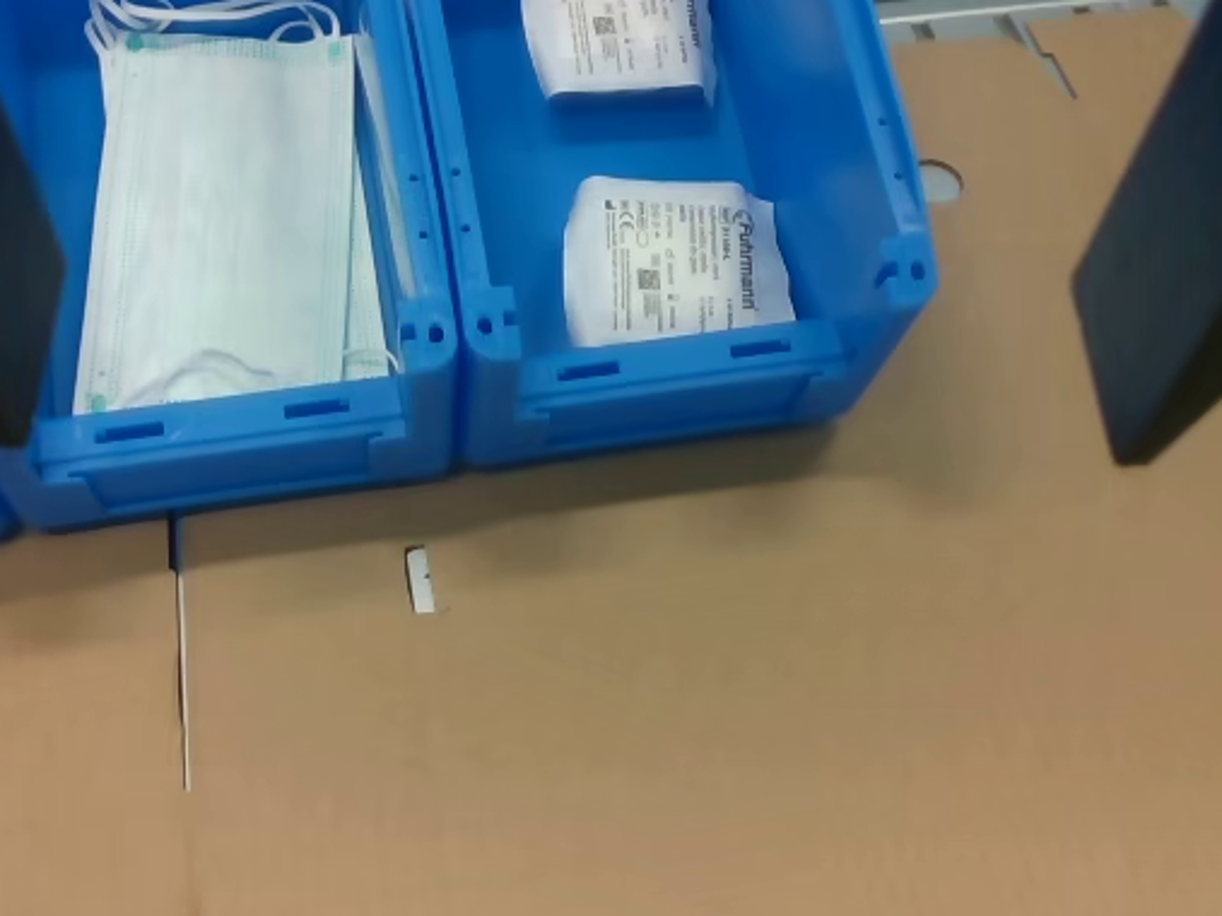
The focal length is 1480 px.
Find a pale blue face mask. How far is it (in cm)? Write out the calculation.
Position in the image: (222, 191)
Edge pixels: (97, 203), (365, 203)
Span in pixels = 365 − 97 = 268 px
Actual span ≈ 9.9 cm
Depth = focal length × actual span ÷ span in pixels = 1480 × 9.9 ÷ 268 = 54.7 cm
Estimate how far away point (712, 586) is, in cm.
52.0
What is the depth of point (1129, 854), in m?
0.472
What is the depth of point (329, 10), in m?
0.605
